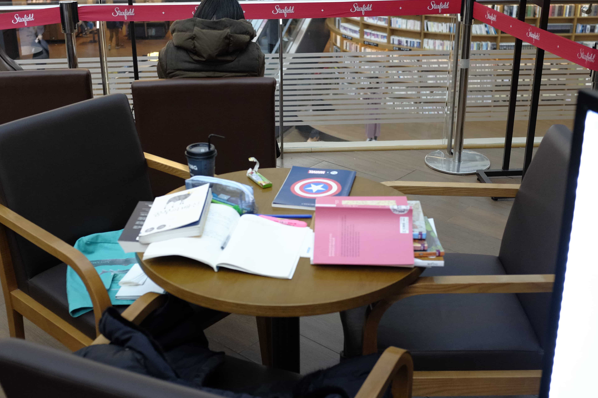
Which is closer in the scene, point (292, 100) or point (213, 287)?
point (213, 287)

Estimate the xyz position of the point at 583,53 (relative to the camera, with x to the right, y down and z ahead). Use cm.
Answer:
(136, -70, 294)

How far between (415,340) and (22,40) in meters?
3.73

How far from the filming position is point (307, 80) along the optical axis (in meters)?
4.11

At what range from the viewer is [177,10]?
3790mm

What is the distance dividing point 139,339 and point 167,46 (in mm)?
1893

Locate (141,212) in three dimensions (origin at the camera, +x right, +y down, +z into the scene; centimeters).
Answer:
(-42, 3, 162)

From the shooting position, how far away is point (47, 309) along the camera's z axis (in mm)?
1780

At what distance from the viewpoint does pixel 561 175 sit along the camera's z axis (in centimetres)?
151

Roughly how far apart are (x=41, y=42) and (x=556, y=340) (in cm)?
420

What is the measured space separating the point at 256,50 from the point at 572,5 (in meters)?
4.43

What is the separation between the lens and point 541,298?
1.53m

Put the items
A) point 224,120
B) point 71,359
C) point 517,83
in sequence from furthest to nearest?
1. point 517,83
2. point 224,120
3. point 71,359

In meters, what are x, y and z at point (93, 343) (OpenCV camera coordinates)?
(-0.41, 0.28, 1.20)

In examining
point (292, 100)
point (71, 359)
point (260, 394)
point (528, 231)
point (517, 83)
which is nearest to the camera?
point (71, 359)

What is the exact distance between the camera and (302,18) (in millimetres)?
3915

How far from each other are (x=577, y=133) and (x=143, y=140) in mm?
2219

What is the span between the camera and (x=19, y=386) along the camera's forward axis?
828mm

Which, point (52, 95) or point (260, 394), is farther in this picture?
point (52, 95)

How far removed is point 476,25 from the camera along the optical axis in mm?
5318

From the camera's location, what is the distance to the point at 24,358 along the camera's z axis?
796 mm

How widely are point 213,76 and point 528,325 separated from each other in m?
1.68

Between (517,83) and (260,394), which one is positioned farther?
(517,83)
